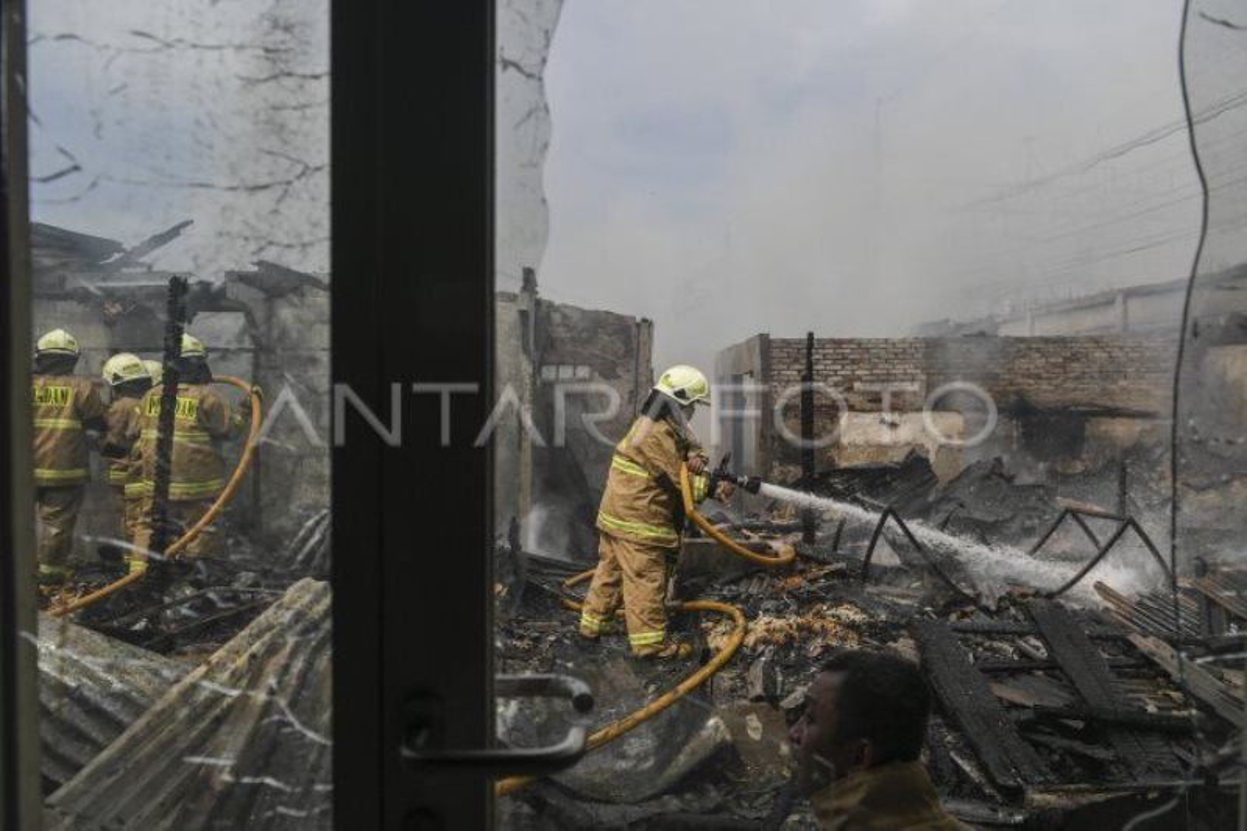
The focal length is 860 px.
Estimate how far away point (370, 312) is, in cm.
165.5
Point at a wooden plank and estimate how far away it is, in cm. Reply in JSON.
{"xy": [1099, 689], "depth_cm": 418.2}
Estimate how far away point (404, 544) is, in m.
1.658
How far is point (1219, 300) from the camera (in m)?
1.890
